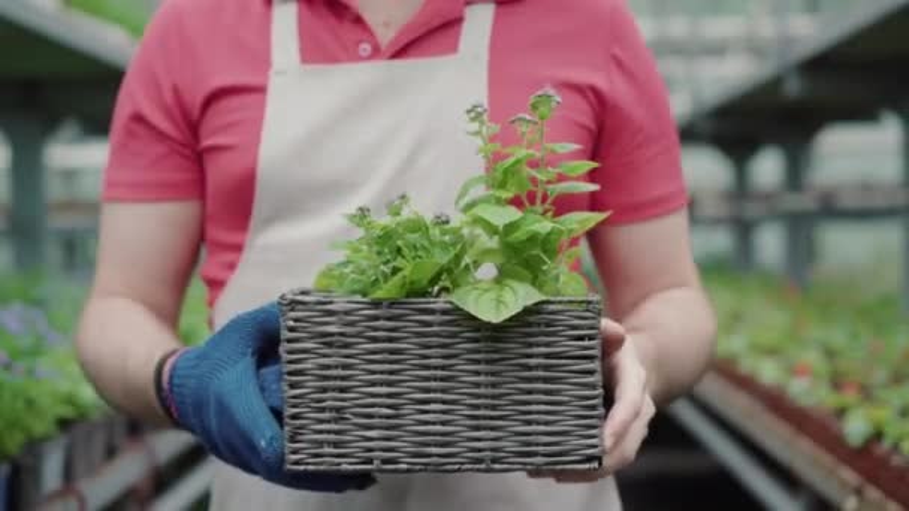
* **the green foliage at <479, 230> depth value:** 2.0 m.
* **the blue work glove at <242, 402> to the woven wicker basket at <438, 386> straight line:** 0.2 m.
* **the blue work glove range from camera:** 1.9 m.
* **distance from pixel <332, 70> to pixel <225, 221>:** 0.2 m.
